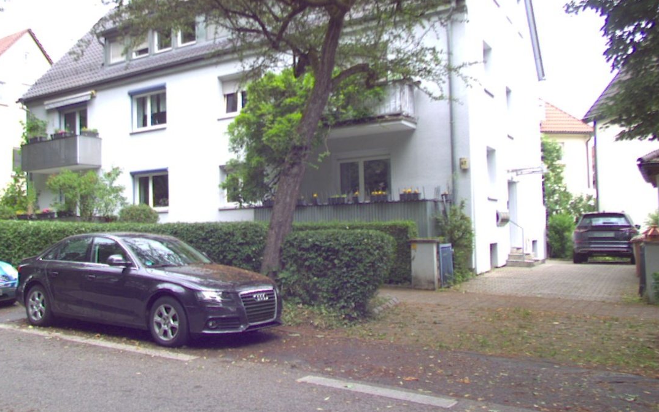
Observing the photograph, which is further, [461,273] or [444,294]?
[461,273]

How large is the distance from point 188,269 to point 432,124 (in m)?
10.2

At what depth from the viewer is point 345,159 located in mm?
17916

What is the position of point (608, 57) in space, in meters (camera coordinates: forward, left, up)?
(9.09, -3.80, 1.99)

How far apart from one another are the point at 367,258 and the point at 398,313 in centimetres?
135

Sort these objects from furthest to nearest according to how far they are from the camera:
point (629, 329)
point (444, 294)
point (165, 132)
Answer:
1. point (165, 132)
2. point (444, 294)
3. point (629, 329)

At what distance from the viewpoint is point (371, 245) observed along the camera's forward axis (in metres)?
9.26

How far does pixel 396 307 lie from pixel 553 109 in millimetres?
35069

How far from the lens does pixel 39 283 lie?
906 cm

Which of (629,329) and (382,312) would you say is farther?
(382,312)

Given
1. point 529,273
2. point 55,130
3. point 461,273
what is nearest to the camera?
point 461,273

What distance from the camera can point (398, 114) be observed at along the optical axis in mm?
16118

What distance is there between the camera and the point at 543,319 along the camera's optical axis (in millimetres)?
9614

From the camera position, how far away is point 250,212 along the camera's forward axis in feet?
62.2

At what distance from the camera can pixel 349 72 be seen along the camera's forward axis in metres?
10.7

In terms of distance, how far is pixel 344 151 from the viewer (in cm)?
1765

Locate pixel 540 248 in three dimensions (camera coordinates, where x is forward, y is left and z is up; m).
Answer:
(23.88, -7.62, -1.51)

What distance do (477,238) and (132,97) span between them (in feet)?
42.9

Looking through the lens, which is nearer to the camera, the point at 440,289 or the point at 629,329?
the point at 629,329

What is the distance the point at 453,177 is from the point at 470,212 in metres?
0.93

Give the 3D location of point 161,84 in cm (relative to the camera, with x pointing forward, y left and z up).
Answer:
(2078, 586, 412)

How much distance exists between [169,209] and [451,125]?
9981mm

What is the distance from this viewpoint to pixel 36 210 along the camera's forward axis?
77.8ft
